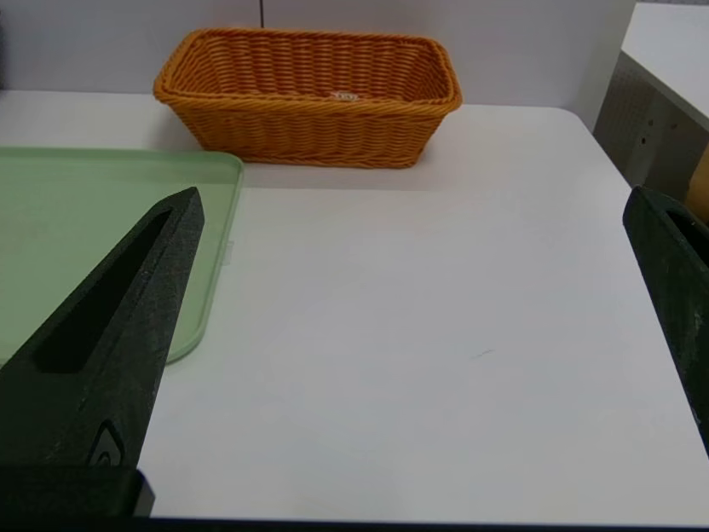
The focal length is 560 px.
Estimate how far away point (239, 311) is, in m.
0.406
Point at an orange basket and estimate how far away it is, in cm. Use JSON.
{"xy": [369, 119], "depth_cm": 51.8}
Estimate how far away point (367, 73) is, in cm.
66.3
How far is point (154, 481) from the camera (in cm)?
30.2
